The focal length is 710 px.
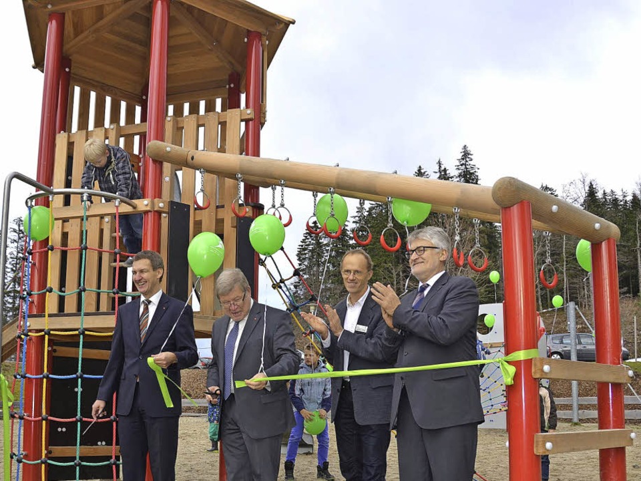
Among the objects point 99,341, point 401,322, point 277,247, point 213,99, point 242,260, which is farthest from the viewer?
point 213,99

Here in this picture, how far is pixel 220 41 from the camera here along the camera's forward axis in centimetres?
815

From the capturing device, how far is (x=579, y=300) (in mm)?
49156

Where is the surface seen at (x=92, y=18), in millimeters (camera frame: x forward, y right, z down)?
(7693, -2476, -2411)

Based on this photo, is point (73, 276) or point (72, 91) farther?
point (72, 91)

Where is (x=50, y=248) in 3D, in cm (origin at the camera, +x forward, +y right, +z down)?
(568, -216, 7)

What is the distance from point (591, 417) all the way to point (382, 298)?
15.1 meters

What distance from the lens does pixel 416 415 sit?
3427 millimetres

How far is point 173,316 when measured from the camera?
4.79 m

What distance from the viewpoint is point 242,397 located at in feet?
13.8

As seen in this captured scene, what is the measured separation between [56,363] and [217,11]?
3842 millimetres

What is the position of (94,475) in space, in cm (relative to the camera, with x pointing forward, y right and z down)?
(753, -240, 250)

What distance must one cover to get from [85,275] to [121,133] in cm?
155

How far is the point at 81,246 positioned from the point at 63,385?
6.91 feet

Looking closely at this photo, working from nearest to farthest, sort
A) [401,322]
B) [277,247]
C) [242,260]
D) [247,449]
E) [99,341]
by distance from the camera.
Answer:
[401,322]
[247,449]
[277,247]
[242,260]
[99,341]

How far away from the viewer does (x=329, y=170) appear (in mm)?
4836

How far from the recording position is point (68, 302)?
648 cm

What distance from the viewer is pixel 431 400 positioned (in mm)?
3421

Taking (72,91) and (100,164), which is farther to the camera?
(72,91)

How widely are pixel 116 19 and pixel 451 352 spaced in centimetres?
590

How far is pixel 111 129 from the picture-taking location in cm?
703

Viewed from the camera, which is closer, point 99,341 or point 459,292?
point 459,292

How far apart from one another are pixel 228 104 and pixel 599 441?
6379 mm
